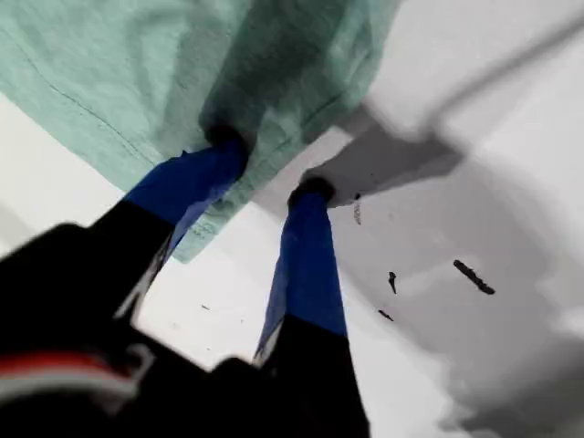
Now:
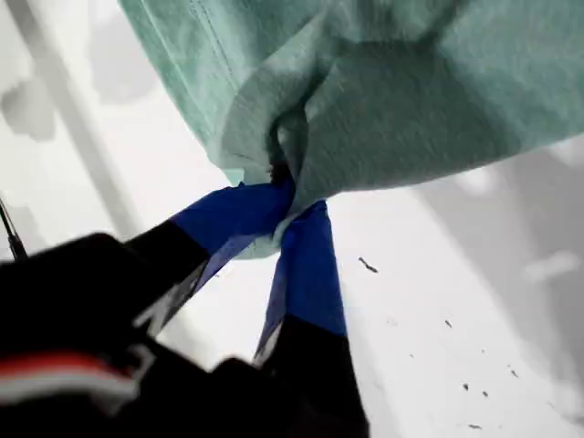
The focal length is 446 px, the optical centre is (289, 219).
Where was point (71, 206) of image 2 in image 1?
out of view
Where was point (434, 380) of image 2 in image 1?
[190, 335]
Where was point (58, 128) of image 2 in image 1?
out of view
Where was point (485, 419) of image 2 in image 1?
[244, 353]
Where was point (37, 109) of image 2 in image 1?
out of view
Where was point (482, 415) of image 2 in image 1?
[240, 351]
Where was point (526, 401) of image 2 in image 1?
[245, 319]
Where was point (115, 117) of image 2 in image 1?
out of view
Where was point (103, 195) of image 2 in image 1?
out of view
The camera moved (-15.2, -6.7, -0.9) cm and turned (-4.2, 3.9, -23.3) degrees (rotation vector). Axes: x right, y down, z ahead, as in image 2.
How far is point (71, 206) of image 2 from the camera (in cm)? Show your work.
In image 1: out of view, so can't triangulate
Depth ≈ 33.5 cm
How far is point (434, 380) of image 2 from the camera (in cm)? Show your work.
In image 1: (190, 335)
Lens distortion: small
Corrected for the turn = (190, 335) rotated by (4.2, -3.9, 23.3) degrees = (128, 249)
Shift in x = 128 − 434 = -306 px
Pixels from centre = 128 − 289 = -161 px
Depth = (focal length × move right − pixels from centre × move ahead) ÷ shift = (446 × (-15.2) − (-161) × (-0.9)) ÷ (-306) = (-6779.2 − 144.9) ÷ (-306) = -6924.1 ÷ (-306) = 22.6 cm
